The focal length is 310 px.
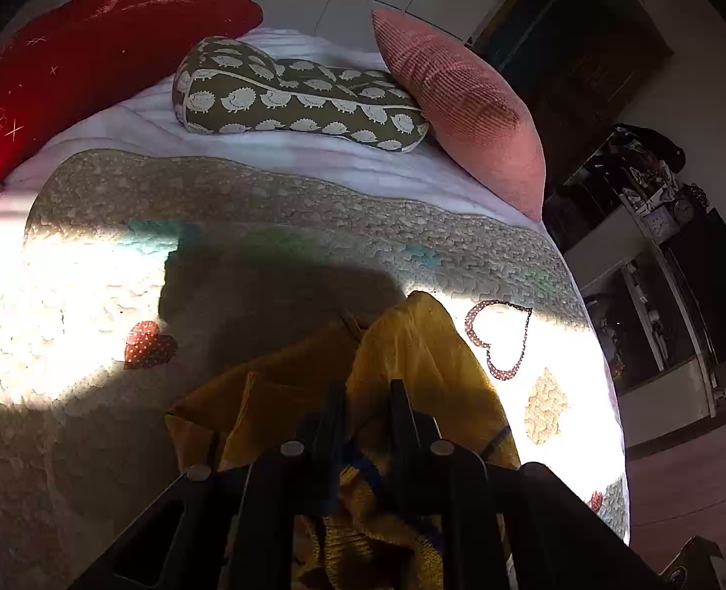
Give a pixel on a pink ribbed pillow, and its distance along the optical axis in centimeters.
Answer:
[469,103], 32.3 centimeters

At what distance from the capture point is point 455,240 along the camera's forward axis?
41.7 centimetres

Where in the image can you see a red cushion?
[85, 73]

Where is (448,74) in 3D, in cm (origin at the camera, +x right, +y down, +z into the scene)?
(12.5, -32.9, 35.7)

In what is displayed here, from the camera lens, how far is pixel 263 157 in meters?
0.35

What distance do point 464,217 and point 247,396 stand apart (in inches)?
16.41

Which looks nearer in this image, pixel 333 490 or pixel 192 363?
pixel 333 490

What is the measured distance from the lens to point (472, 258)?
40.5cm

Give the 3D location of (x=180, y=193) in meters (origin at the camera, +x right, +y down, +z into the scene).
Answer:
(-0.186, -0.106, 0.260)

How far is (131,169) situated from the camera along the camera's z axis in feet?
0.80

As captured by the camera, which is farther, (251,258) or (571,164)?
(571,164)

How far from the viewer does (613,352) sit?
1.14 m

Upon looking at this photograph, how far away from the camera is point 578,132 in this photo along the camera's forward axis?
1666 millimetres

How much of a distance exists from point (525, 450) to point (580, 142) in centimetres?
240.9

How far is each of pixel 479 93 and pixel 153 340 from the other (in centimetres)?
44.5

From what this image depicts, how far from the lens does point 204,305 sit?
232 millimetres

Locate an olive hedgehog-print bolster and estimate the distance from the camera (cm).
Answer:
[289,103], 34.8 cm

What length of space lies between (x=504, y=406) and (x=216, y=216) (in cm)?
36.6

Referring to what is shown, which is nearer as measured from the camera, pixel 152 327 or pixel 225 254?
pixel 152 327

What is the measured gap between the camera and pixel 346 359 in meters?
0.24
